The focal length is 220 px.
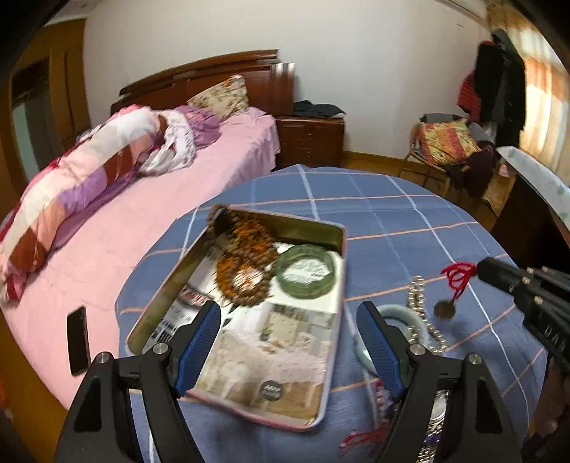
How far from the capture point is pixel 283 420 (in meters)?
0.118

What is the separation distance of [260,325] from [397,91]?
2253 mm

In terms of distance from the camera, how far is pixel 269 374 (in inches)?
5.99

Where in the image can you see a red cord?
[459, 276]

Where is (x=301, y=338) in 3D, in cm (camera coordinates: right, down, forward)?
(1.4, 9.4, 17.9)

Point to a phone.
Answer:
[78, 339]

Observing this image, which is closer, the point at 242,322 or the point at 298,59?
the point at 242,322

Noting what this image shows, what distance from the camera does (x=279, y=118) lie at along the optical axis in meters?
1.575

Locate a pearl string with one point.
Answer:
(422, 314)

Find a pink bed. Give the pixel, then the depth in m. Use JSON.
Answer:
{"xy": [142, 214], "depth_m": 0.596}

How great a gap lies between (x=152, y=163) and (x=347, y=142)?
5.829 feet

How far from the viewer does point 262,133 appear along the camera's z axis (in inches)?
50.91

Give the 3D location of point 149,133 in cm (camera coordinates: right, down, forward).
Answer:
(-61.7, -45.9, 79.5)

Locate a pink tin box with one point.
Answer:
[332, 342]

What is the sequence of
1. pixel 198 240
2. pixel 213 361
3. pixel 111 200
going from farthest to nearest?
pixel 111 200, pixel 198 240, pixel 213 361

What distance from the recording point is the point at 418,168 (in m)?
1.828

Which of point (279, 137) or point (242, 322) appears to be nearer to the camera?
point (242, 322)

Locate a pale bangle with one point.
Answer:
(396, 312)

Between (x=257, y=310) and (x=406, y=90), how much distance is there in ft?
7.478

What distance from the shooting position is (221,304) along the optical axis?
20.4cm

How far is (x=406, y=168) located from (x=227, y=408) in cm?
224.8

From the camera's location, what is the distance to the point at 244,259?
0.246 m

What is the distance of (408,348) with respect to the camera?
2.63 inches
